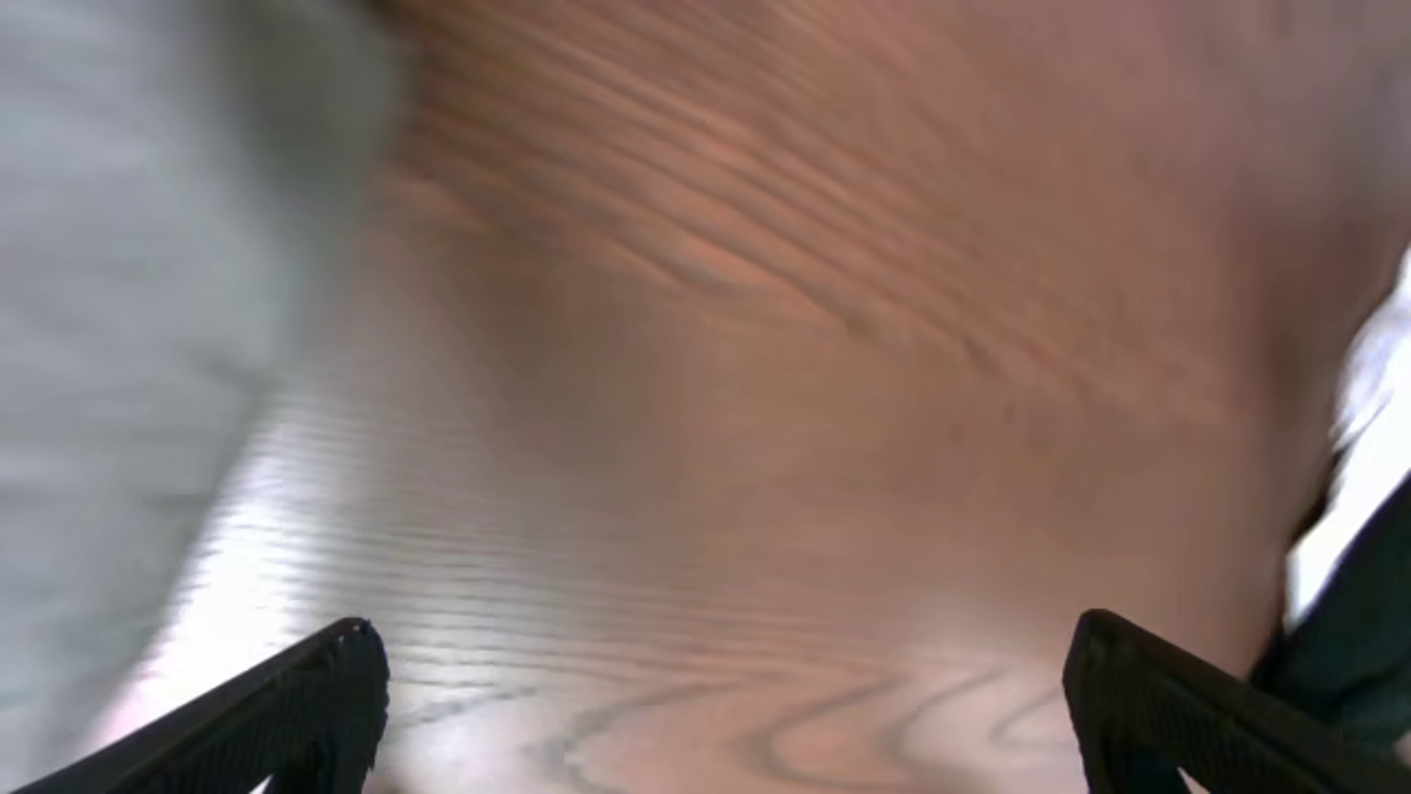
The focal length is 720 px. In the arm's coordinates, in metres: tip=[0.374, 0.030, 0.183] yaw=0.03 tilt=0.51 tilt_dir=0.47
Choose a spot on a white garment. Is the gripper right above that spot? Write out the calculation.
White garment: pixel (199, 111)
Where the gripper would land: (468, 370)
Offset right in the picture ≈ -0.071 m
Offset up in the picture ≈ 0.085 m
Picture right, in the arm's axes = (cos(yaw), sin(yaw)) = (cos(0.03), sin(0.03)) = (1.000, 0.030)
Picture up, in the arm's axes = (-sin(yaw), cos(yaw)) = (-0.030, 1.000)
Move = offset right × picture right + offset up × picture up = -0.071 × (1.000, 0.030) + 0.085 × (-0.030, 1.000) = (-0.074, 0.083) m
New position = tip + move = (0.374, 0.030) + (-0.074, 0.083) = (0.300, 0.113) m
Length of the move = √((-0.074)² + 0.083²) = 0.111 m
Lined up (within 0.02 m)? 0.111 ≥ 0.02, so no
